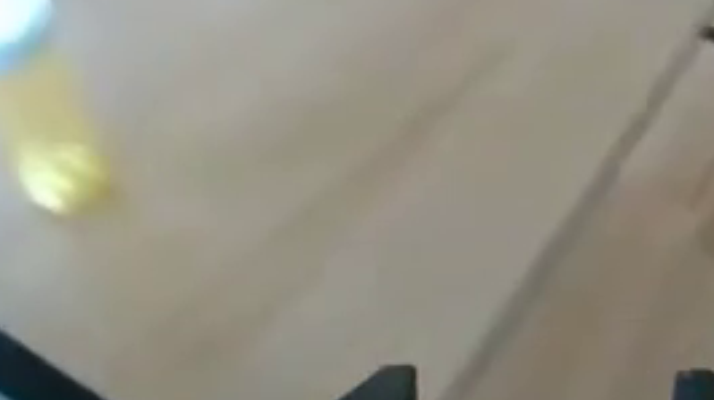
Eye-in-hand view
Range to point (x=38, y=154)? 241 millimeters
From where the camera stands, is point (x=425, y=285) or point (x=489, y=103) closer? Point (x=425, y=285)
depth from camera for point (x=420, y=57) 286 millimeters
How far is point (x=446, y=157) from where the picture was taken? 259 millimeters
Depth estimate for point (x=581, y=194), please. 246 millimeters
How far is point (x=339, y=81) from me, looking through this camera? 281 millimeters
how far between point (x=425, y=285) and point (x=420, y=57) 88 millimeters
